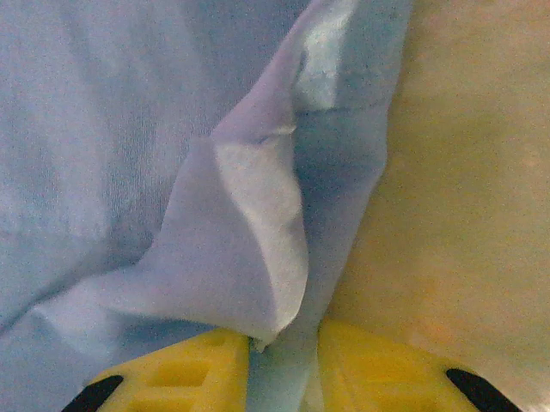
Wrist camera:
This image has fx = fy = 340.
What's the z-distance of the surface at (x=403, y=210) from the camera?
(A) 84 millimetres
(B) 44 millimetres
A

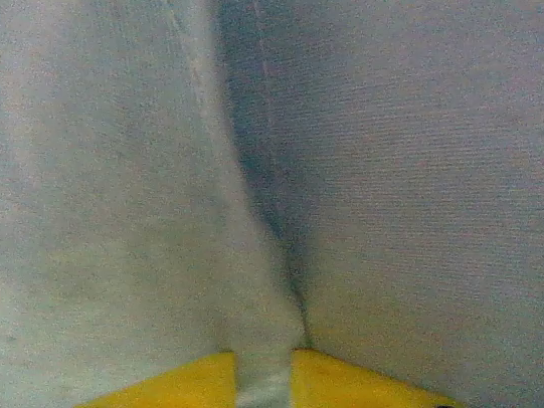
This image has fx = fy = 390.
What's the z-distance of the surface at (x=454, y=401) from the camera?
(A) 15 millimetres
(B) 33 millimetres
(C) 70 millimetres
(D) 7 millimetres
C

